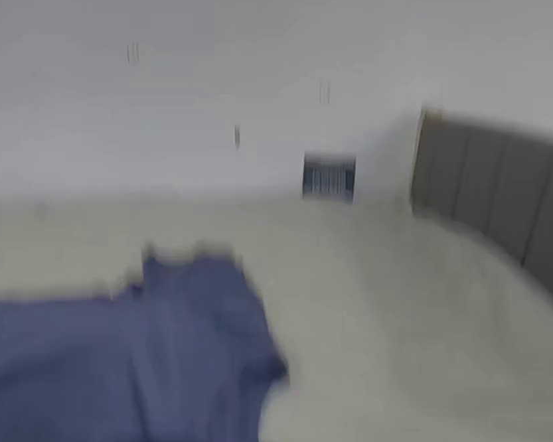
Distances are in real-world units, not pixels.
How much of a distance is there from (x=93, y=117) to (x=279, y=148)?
2.037 feet

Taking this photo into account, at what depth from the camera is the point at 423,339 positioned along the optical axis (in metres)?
0.47

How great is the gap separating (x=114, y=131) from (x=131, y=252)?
0.64 m

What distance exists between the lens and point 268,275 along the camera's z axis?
2.093 ft

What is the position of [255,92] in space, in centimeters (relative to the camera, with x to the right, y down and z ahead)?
(-6.7, -42.0, 119.8)

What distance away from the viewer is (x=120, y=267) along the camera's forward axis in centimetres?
65.0

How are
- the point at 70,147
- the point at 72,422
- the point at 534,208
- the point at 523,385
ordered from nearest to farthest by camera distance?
the point at 72,422, the point at 523,385, the point at 534,208, the point at 70,147

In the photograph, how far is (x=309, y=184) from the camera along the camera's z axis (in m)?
1.29

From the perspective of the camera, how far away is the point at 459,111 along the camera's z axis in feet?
4.13

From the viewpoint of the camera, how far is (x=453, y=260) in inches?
28.64

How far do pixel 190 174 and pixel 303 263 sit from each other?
27.32 inches

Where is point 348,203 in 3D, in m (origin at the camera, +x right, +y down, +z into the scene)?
(0.220, -0.059, 1.160)

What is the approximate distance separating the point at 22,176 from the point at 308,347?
1.24 meters

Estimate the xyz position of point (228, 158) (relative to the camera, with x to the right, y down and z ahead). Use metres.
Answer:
(-0.155, -0.209, 1.249)

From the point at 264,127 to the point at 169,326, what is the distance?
88.8cm

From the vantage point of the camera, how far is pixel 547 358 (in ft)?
1.33

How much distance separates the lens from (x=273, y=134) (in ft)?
4.07

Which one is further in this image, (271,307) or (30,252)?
(30,252)

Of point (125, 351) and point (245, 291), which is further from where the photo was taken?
point (245, 291)

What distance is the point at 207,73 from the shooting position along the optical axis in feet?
3.83

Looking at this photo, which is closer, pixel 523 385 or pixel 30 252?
pixel 523 385

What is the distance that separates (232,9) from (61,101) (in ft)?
2.03

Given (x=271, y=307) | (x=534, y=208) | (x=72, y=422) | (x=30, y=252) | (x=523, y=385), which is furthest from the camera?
(x=30, y=252)
